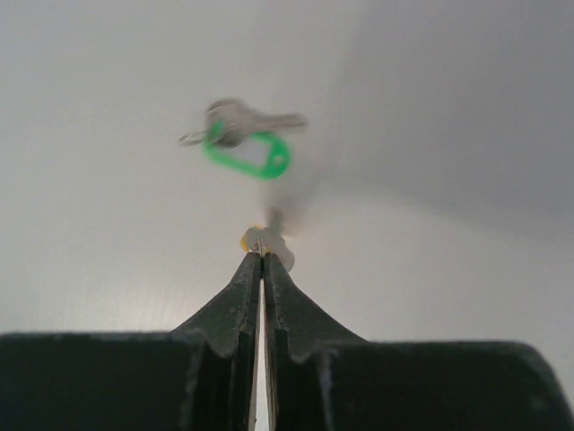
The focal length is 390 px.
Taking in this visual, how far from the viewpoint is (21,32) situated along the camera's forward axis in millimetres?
223

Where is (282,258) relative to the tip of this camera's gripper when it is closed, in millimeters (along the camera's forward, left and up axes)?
(63, -7, -6)

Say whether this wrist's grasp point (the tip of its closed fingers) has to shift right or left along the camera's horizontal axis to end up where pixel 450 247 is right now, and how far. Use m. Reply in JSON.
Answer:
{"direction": "right", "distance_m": 0.091}

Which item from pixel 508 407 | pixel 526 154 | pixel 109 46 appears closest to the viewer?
pixel 508 407

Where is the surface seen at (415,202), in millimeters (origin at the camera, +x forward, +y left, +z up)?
(196, -64, 7)

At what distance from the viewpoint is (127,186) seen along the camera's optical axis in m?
0.223

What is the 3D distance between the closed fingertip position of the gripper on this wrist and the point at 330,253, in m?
0.067

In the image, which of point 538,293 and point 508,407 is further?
point 538,293

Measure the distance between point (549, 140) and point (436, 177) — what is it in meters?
0.051

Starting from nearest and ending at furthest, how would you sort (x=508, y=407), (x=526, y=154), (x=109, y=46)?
(x=508, y=407) → (x=526, y=154) → (x=109, y=46)

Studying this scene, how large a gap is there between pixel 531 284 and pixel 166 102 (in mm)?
210

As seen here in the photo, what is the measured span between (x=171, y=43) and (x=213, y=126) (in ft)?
0.168

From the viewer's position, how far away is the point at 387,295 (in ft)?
0.671

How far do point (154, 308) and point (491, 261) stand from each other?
187 millimetres

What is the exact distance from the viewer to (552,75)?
179mm

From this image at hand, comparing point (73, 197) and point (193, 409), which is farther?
point (73, 197)

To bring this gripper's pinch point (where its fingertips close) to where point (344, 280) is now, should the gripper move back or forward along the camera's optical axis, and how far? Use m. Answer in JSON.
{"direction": "forward", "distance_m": 0.059}

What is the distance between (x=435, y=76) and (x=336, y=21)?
0.181ft

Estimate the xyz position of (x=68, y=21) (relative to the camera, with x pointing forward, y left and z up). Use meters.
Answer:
(0.216, 0.128, 0.113)

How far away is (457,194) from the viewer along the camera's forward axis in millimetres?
192

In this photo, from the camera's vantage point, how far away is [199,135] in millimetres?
211

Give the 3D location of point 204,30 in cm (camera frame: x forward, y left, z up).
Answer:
(20.4, 4.5, 9.9)

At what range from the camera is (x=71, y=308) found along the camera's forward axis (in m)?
0.241

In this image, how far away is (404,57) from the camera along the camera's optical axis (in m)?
0.189

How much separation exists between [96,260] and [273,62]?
159mm

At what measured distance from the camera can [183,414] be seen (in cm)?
3.0

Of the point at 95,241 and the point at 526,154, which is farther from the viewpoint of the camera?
the point at 95,241
